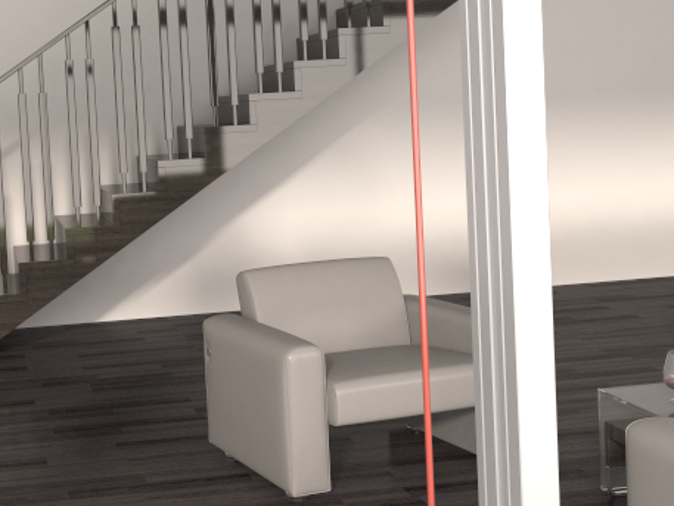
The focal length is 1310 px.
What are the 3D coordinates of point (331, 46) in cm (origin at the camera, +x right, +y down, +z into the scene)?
(-4, -123, 777)

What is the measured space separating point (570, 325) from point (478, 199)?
591 cm

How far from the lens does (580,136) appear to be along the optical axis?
9161mm

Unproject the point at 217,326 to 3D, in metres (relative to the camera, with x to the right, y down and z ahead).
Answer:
(-0.45, 0.28, 4.97)

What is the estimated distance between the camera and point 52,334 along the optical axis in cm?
799

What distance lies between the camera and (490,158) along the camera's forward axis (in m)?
1.85

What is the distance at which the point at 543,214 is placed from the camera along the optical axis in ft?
5.93

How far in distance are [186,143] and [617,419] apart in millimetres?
4196

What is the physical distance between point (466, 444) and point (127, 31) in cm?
432

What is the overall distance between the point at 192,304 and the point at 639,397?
4.61m

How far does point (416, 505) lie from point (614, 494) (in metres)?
0.65

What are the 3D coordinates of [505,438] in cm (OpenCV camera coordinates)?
(23, 26, 188)

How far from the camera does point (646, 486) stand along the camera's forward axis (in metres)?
3.22

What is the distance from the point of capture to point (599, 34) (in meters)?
9.12

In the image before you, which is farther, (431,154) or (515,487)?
(431,154)

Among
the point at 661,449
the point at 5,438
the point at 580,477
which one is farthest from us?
the point at 5,438

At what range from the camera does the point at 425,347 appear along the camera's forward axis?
121 inches

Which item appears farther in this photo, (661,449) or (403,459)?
(403,459)

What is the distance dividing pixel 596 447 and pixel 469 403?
0.72 meters

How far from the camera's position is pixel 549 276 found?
1.82m

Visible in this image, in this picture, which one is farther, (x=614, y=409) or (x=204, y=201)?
(x=204, y=201)

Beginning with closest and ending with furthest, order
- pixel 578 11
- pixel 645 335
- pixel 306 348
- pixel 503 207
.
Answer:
pixel 503 207
pixel 306 348
pixel 645 335
pixel 578 11

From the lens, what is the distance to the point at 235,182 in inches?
336
